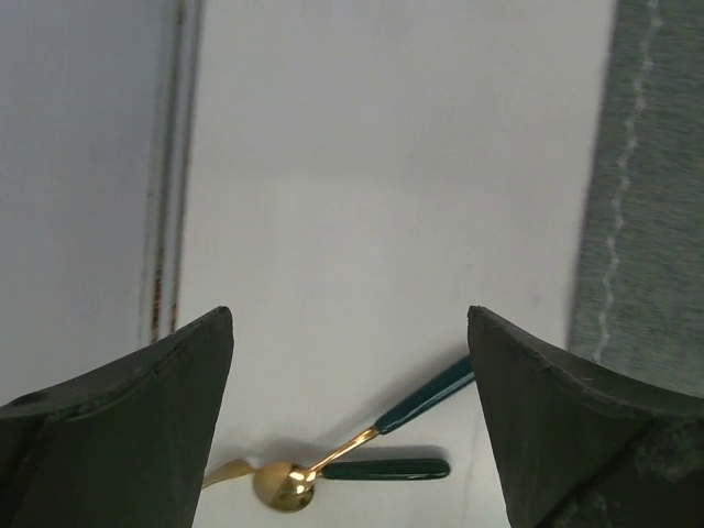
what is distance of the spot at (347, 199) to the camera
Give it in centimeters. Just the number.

29.0

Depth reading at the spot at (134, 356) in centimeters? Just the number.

10.0

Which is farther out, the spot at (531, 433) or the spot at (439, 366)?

spot at (439, 366)

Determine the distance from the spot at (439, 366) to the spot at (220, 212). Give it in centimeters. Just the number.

18.8

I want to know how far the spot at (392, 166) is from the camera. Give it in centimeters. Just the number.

28.2

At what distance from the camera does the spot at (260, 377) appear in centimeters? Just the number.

30.8

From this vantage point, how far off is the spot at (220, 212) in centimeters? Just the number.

31.1

